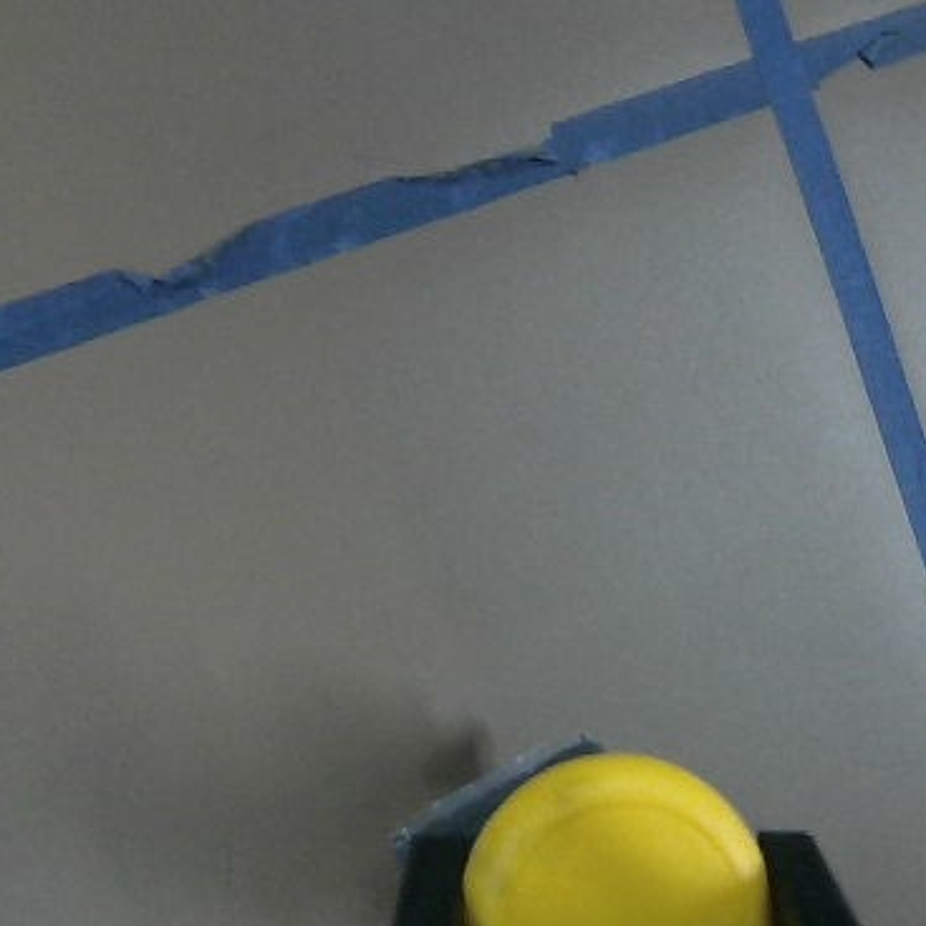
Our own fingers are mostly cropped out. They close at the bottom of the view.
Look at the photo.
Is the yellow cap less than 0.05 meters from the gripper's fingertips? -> yes
